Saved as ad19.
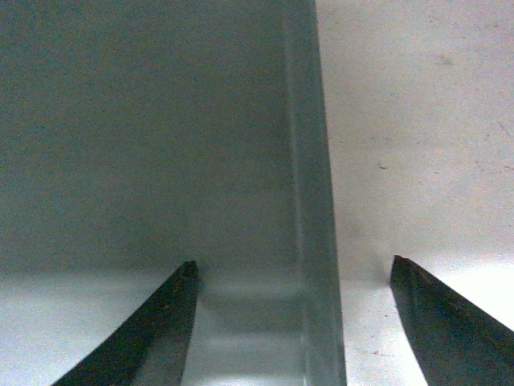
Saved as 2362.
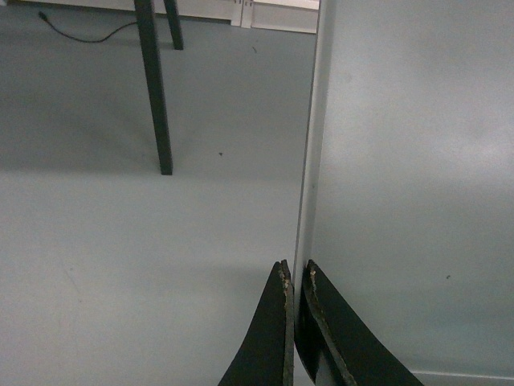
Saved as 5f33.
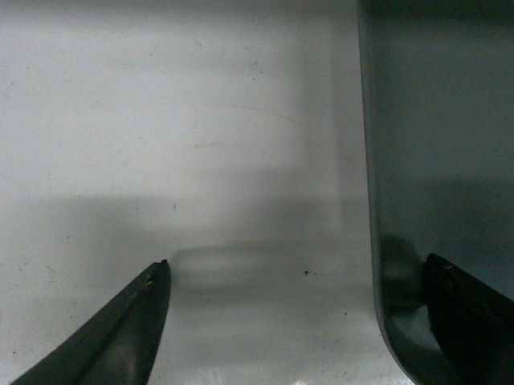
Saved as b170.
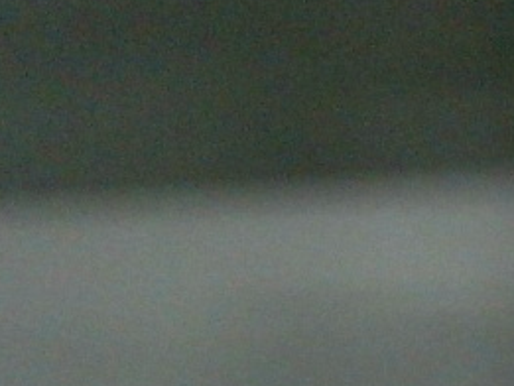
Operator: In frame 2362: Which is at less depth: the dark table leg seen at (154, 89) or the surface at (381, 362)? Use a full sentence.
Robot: Between the dark table leg seen at (154, 89) and the surface at (381, 362), the one closer to the camera is the surface at (381, 362).
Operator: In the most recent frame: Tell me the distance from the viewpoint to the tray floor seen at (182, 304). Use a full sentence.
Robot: Along the camera's viewing axis, the tray floor seen at (182, 304) is 17.8 centimetres out.
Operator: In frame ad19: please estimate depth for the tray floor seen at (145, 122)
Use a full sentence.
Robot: The depth of the tray floor seen at (145, 122) is 11.2 centimetres.
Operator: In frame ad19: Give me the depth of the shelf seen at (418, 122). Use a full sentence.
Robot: The depth at the shelf seen at (418, 122) is 11.1 centimetres.
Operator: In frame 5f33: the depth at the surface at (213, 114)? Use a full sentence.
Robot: The surface at (213, 114) has a depth from the camera of 11.0 centimetres.
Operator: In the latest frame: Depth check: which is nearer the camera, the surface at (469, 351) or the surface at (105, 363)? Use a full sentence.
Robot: Comparing the surface at (469, 351) and the surface at (105, 363), the smaller distance from the camera belongs to the surface at (469, 351).
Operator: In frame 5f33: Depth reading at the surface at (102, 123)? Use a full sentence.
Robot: The distance between the lens and the surface at (102, 123) is 10.9 centimetres.
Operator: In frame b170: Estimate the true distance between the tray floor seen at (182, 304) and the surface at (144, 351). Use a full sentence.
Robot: The real-world distance between the tray floor seen at (182, 304) and the surface at (144, 351) is approximately 1.4 centimetres.
